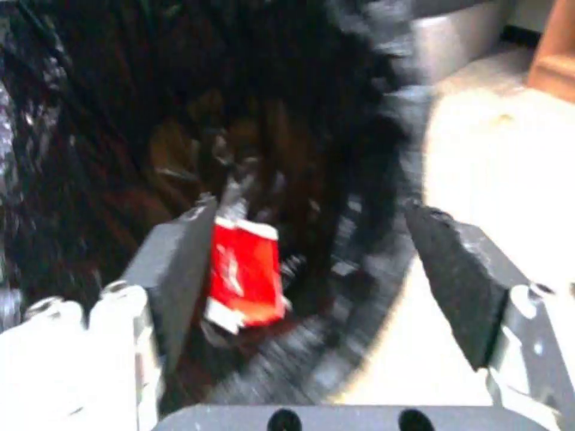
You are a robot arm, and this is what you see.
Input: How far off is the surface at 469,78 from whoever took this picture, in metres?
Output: 1.023
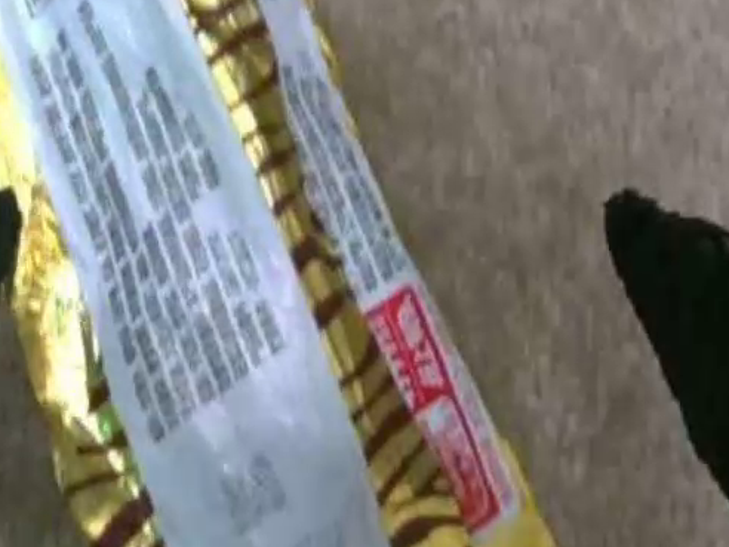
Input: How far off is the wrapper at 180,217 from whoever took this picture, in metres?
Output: 0.116
